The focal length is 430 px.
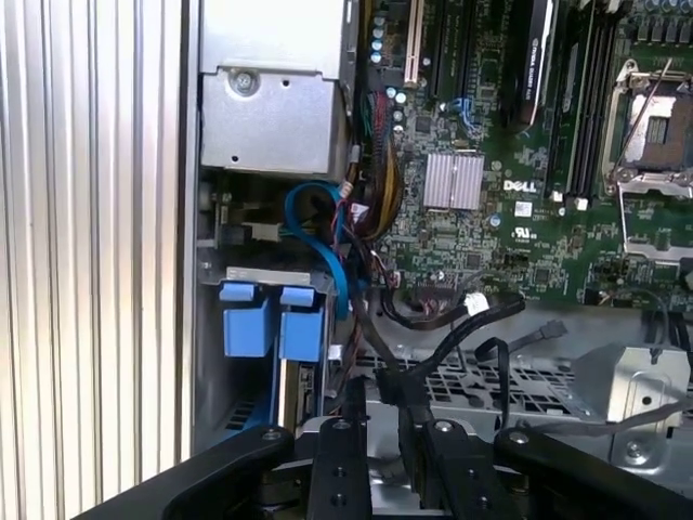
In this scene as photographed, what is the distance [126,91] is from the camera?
1.193 ft

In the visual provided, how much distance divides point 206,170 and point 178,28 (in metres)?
0.218

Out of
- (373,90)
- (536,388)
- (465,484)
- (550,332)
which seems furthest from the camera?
(550,332)

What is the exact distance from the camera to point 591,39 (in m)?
0.308

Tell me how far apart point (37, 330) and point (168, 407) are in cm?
14.2

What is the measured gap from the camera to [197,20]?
19.3cm

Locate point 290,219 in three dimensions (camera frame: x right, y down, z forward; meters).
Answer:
(-0.037, -0.030, 0.281)

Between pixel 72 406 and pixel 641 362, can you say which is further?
pixel 72 406

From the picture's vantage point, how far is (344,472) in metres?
0.089

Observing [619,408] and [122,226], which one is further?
[122,226]

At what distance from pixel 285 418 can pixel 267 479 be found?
146 millimetres

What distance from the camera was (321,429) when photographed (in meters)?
0.112

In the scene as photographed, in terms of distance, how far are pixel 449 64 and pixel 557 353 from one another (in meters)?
0.256

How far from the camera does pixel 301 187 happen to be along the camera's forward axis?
272 millimetres

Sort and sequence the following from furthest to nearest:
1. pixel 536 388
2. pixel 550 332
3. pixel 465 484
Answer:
1. pixel 550 332
2. pixel 536 388
3. pixel 465 484

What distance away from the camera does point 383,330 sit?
14.70 inches

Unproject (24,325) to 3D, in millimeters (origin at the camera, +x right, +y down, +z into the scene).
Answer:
(-305, 57, 399)

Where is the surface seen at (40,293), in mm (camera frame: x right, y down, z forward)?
(-285, 26, 393)

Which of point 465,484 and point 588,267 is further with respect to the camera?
point 588,267

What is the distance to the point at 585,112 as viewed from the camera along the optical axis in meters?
0.321

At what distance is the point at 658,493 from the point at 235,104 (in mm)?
203

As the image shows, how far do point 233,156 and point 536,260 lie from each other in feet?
0.848

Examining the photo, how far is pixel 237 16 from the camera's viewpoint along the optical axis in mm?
194
